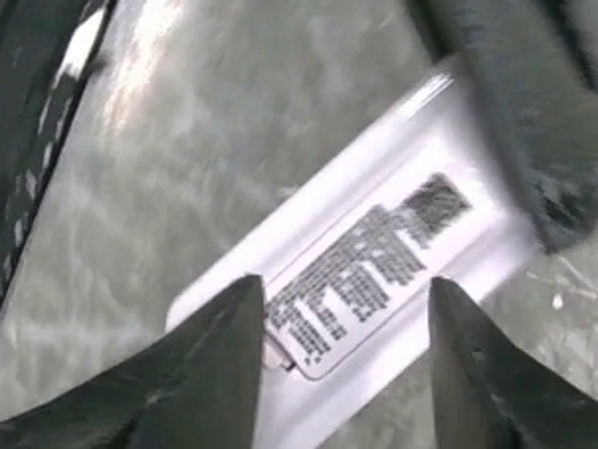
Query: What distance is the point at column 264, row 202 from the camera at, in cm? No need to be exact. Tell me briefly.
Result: The estimated depth of the point at column 264, row 202 from the camera is 38 cm.
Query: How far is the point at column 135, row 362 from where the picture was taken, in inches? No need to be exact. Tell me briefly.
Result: The range from the camera to the point at column 135, row 362 is 4 in.
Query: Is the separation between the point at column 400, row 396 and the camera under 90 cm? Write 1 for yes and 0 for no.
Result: 1
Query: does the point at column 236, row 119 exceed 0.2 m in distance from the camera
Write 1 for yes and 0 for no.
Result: 1
